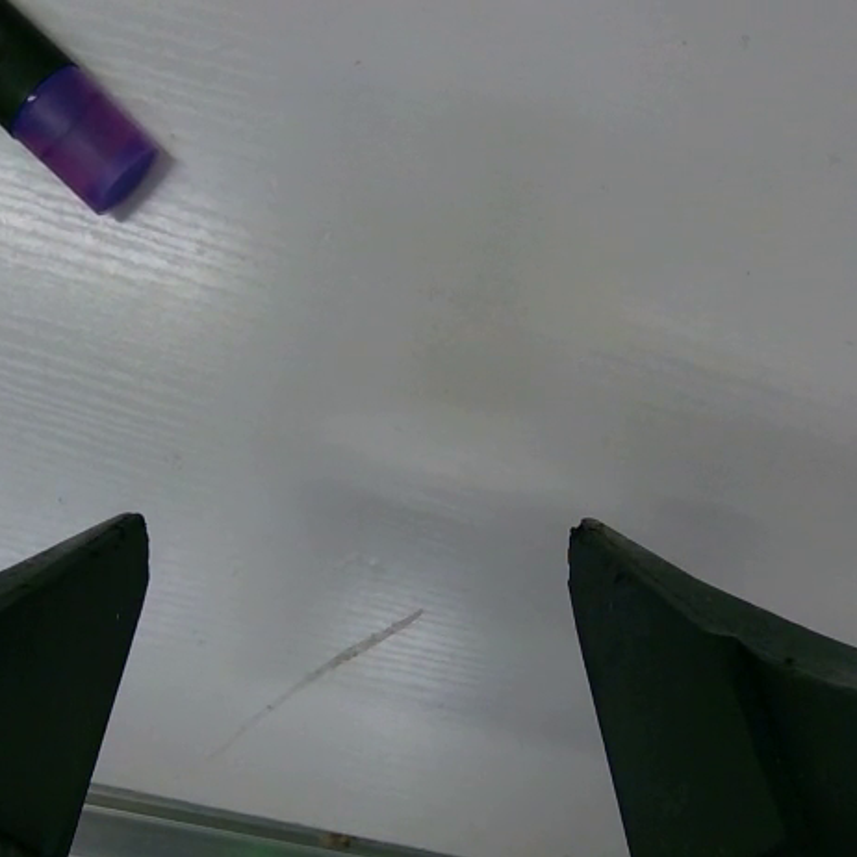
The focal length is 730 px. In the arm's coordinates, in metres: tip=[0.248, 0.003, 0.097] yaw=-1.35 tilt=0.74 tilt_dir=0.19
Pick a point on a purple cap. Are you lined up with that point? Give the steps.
Purple cap: pixel (80, 134)
Going straight down, the gripper lands at: (361, 464)
Error right in the image ≈ -0.078 m
Error up in the image ≈ 0.096 m
Image right, in the arm's axes = (cos(yaw), sin(yaw)) = (cos(-1.35), sin(-1.35)) = (0.219, -0.976)
Image up, in the arm's axes = (-sin(yaw), cos(yaw)) = (0.976, 0.219)
Move = error right × image right + error up × image up = -0.078 × (0.219, -0.976) + 0.096 × (0.976, 0.219) = (0.077, 0.097) m
New position = tip + move = (0.248, 0.003) + (0.077, 0.097) = (0.325, 0.100) m
Distance to move = √(0.077² + 0.097²) = 0.124 m
Lined up (within 0.02 m)? 0.124 ≥ 0.02, so no
